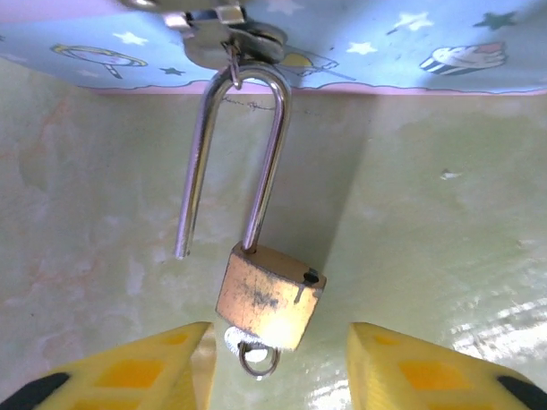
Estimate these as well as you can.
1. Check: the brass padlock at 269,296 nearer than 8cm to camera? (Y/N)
N
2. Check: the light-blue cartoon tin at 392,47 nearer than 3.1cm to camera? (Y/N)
N
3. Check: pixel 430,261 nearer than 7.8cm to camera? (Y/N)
N
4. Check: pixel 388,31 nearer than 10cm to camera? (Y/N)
Y
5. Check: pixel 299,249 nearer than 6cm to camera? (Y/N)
N
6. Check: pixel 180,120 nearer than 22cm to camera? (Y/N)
Y
